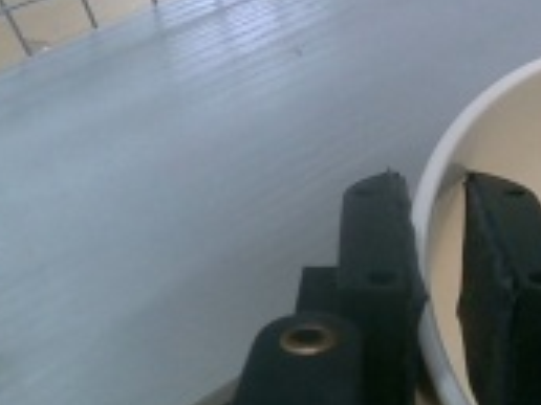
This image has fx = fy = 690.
- Distance of the point at <124, 29> from the lens? Roughly is fine.
- 267 mm.
- From where this photo was taken, how far away is the point at <127, 372>? Roughly is fine.
- 186 mm.
- How far is the point at <322, 164> from the point at <284, 32>? Roughly is fine.
- 65 mm.
- does the camera sit more than 300 mm from the point at <58, 318>
- Nope.
- Work out how far the point at <379, 105> is from the camera's viewpoint. Roughly is fine.
- 230 mm.
